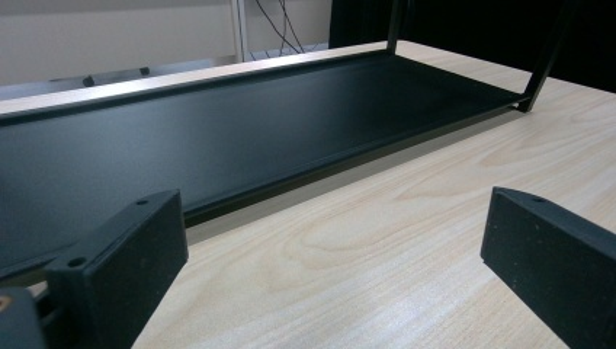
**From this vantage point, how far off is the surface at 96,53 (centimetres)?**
124.9

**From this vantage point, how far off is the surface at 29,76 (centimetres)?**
118.1

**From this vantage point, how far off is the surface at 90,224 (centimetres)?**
16.1

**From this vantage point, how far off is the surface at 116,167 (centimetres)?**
20.3

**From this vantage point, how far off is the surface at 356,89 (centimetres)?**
32.2

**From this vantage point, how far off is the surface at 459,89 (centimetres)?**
32.6

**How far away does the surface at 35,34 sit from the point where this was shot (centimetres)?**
112.7

